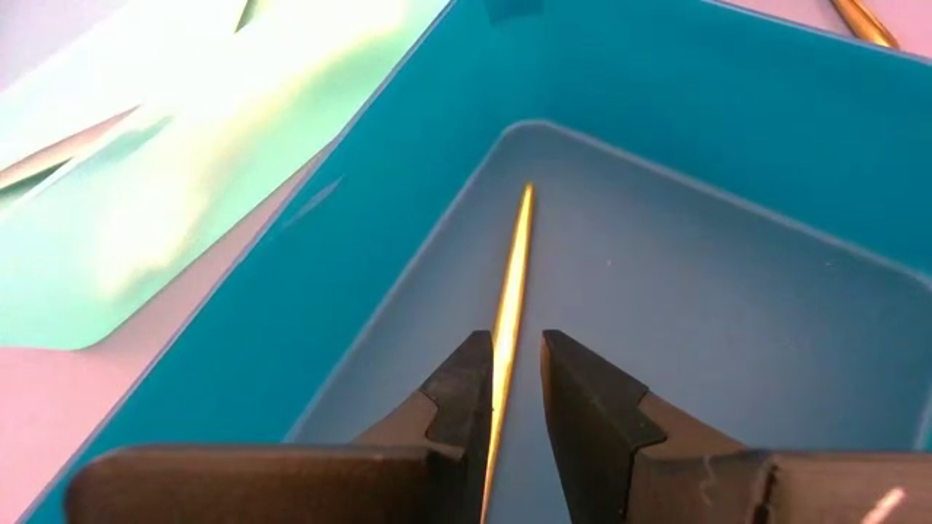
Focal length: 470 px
How far past the fingertips, in the pointing direction, is the blue tray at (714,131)?
a) 4.2 centimetres
b) 6.6 centimetres
Answer:
b)
Which direction and how far sideways to align the fingertips with the blue tray?
a) 7.1 centimetres right
b) 7.1 centimetres left
Answer:
a)
Which direction along the image's vertical axis must the gripper shift to point at the blue tray?
a) down
b) up
Answer:
b)
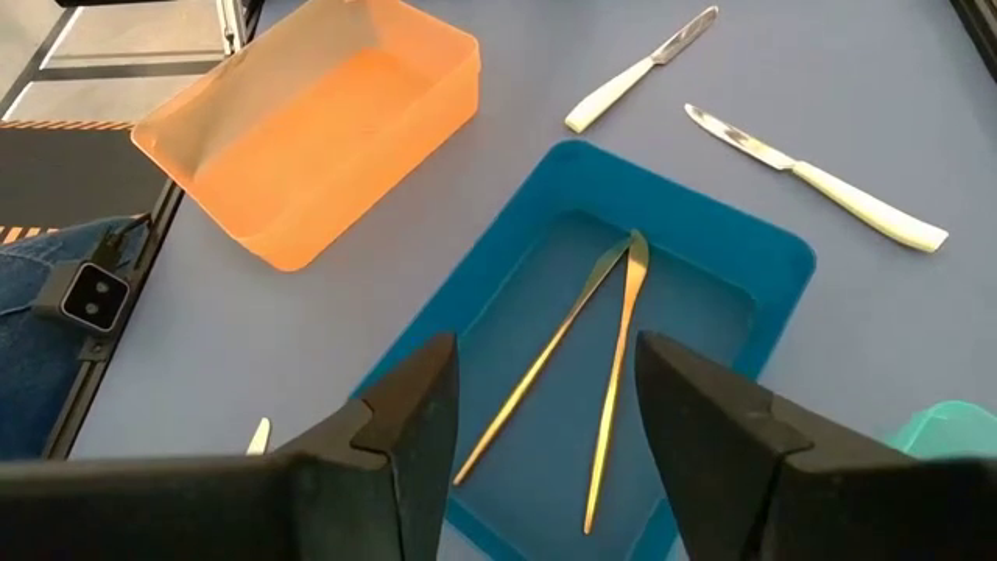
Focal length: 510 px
How far past the fingertips, in the pointing direction, is the blue tray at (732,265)?
a) 3.0 centimetres
b) 24.3 centimetres
c) 6.1 centimetres
d) 12.2 centimetres
Answer:
b)
Which direction and how far sideways to align the fingertips with the blue tray?
a) 16.0 centimetres right
b) 16.0 centimetres left
Answer:
a)
